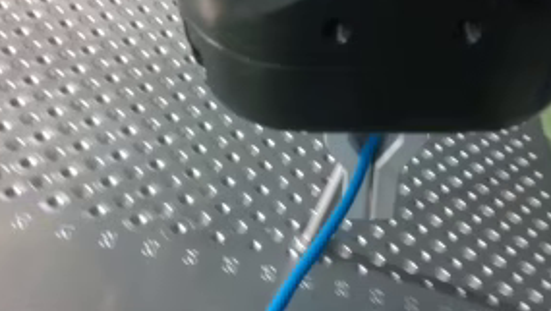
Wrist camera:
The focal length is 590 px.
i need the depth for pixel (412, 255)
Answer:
The camera is 334mm from pixel (412, 255).
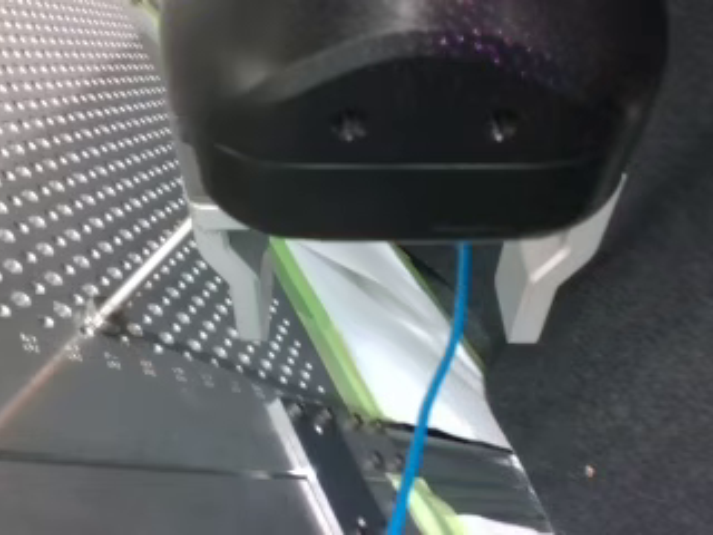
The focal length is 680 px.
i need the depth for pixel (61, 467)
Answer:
The camera is 237mm from pixel (61, 467).
